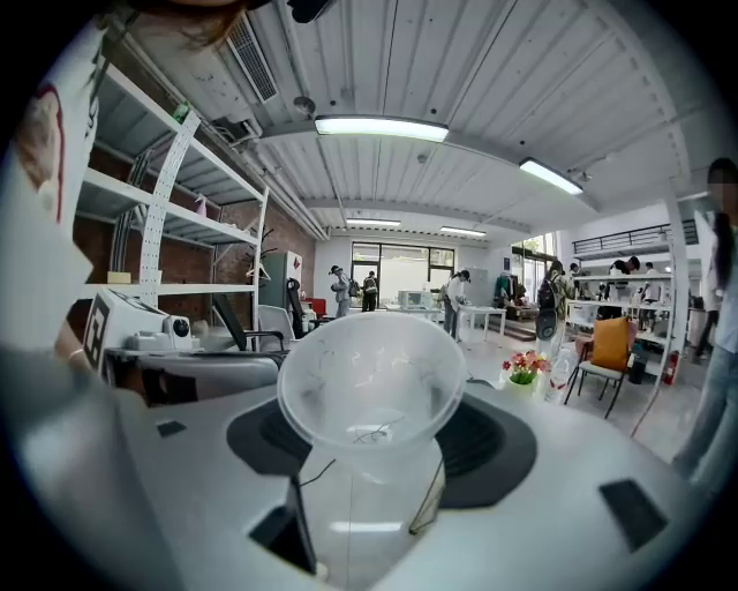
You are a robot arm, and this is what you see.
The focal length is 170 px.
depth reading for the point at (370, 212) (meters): 4.10
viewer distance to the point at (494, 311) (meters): 2.99
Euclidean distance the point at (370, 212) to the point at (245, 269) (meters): 3.11
